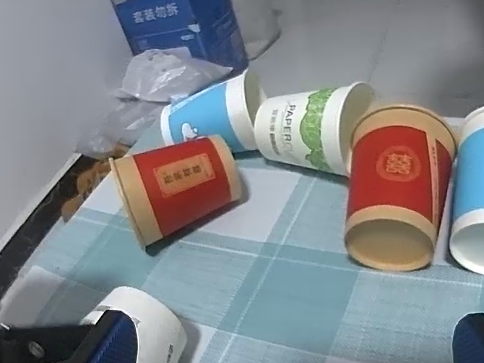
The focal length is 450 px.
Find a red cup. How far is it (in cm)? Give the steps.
Pixel: (175, 185)
Opposite edges: (123, 205), (236, 167)
Size in pixels = sqrt((236 - 123)^2 + (205 - 167)^2) = 119 px
Real size: about 8.0 cm
Depth = focal length * real size / size in pixels = 450 * 8.0 / 119 = 30.3 cm
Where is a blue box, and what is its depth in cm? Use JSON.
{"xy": [195, 16], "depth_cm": 118.8}
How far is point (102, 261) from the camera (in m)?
0.310
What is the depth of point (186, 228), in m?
0.319
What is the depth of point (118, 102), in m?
1.287
